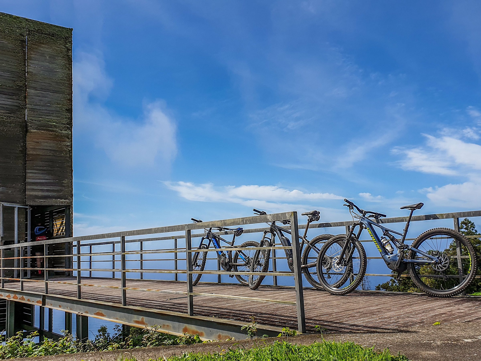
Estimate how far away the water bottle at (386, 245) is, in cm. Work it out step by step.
Edge pixels: (381, 237), (393, 253)
True size ≈ 26.3 cm
Apparent size = sqrt((393 - 381)^2 + (253 - 237)^2) = 20 px
Focal length ≈ 430 px
Depth = focal length * true size / apparent size = 430 * 26.3 / 20 = 565.5 cm
